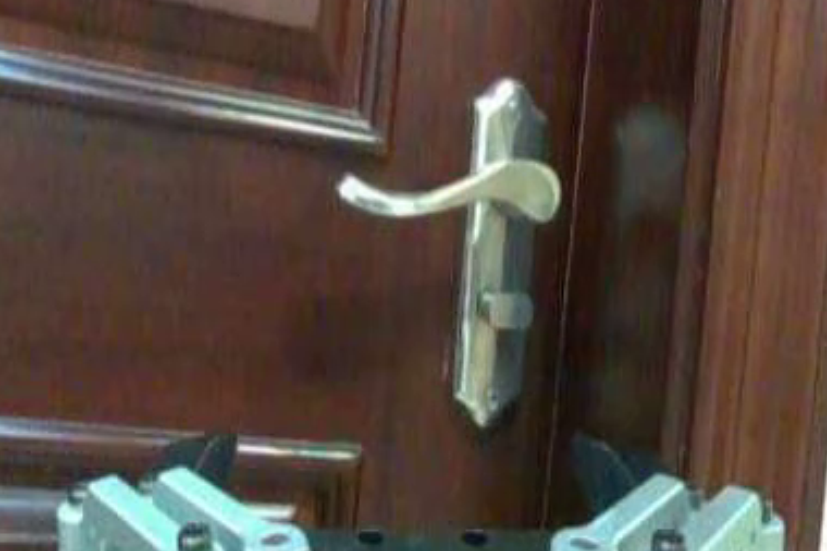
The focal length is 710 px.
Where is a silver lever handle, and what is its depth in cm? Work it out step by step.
Location: (523, 186)
Edges: (338, 190), (560, 190)
Size in the image = 560 − 338 = 222 px
Real size ≈ 11.8 cm
Distance = focal length × real size ÷ size in the image = 710 × 11.8 ÷ 222 = 37.7 cm
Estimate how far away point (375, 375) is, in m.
0.40
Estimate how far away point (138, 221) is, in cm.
37.1
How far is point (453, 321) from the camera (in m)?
0.41
